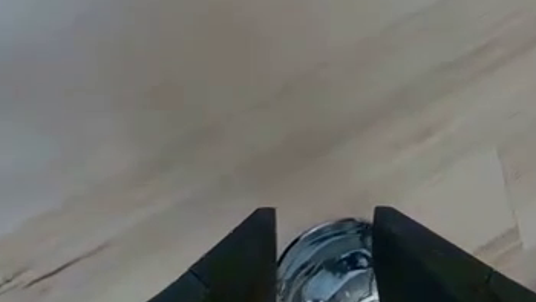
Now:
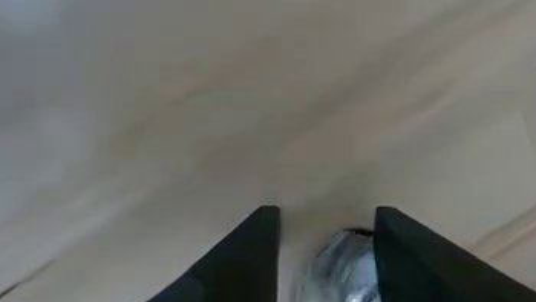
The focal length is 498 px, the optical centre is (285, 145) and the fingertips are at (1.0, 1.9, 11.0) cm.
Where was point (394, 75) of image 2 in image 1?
[394, 117]
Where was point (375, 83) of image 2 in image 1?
[378, 123]
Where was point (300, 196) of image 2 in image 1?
[307, 208]
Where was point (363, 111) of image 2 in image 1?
[366, 144]
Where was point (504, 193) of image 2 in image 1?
[479, 220]
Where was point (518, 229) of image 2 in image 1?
[490, 252]
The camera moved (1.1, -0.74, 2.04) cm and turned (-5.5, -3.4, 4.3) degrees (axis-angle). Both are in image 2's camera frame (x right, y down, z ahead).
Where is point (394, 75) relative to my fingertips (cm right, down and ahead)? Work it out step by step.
Match in image 1: (394, 117)
Lens distortion: small
With the camera's turn undone = (394, 117) rotated by (5.5, 3.4, -4.3) degrees = (422, 58)
Parallax in x = 422 - 394 = 28 px
Pixels from centre = 422 - 285 = 137 px
Depth = (focal length · move right - pixels from centre · move ahead) / parallax = (498 · 1.1 - 137 · 2.04) / 28 = (547.8 - 279.48) / 28 = 268.32 / 28 = 9.6 cm
Right of the camera = (x - centre x) · depth / focal length = (394 - 285) · 9.6 / 498 = 2.1 cm
Down from the camera = (y - centre y) · depth / focal length = (75 - 145) · 9.6 / 498 = -1.3 cm
Offset = (right, down, depth) - fingertips = (2.1, -1.3, 9.6) - (1.0, 1.9, 11.0) = (1.1, -3.2, -1.4) cm
Would closing now pinch that exact spot? no
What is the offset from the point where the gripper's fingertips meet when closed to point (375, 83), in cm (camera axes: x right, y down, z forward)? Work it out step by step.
Match in image 1: (378, 123)
Lens distortion: small
With the camera's turn undone = (378, 123) rotated by (5.5, 3.4, -4.3) degrees = (406, 66)
Parallax in x = 406 - 375 = 31 px
Pixels from centre = 406 - 285 = 121 px
Depth = (focal length · move right - pixels from centre · move ahead) / parallax = (498 · 1.1 - 121 · 2.04) / 31 = (547.8 - 246.84) / 31 = 300.96 / 31 = 9.7 cm
Right of the camera = (x - centre x) · depth / focal length = (375 - 285) · 9.7 / 498 = 1.8 cm
Down from the camera = (y - centre y) · depth / focal length = (83 - 145) · 9.7 / 498 = -1.2 cm
Offset = (right, down, depth) - fingertips = (1.8, -1.2, 9.7) - (1.0, 1.9, 11.0) = (0.8, -3.1, -1.3) cm
Would closing now pinch that exact spot? no
